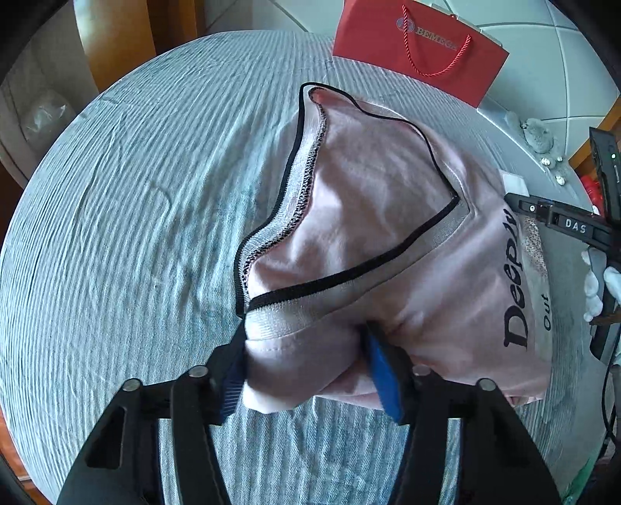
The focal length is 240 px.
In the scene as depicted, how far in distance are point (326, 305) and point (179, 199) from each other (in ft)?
0.424

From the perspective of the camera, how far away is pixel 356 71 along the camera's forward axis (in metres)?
0.248

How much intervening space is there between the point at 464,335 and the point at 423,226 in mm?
72

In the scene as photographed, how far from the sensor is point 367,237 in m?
0.126

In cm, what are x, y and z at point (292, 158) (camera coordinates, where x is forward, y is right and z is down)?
(14.6, -1.0, -6.9)

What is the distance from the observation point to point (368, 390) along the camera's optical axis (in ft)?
0.341

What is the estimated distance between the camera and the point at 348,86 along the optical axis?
0.226 meters

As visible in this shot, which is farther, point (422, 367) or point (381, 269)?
point (381, 269)

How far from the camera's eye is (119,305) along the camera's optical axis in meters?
0.121

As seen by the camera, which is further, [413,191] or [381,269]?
[413,191]

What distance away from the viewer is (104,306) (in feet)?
0.390

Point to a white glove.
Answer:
(591, 286)

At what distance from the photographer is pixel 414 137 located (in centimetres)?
17.4

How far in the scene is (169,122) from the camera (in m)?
0.182

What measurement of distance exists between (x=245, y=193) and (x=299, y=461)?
0.570 ft

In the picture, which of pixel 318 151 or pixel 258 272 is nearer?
pixel 258 272

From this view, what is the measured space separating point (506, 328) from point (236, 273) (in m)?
0.176

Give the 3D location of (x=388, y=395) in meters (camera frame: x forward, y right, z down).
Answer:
(0.073, 0.029, 0.047)
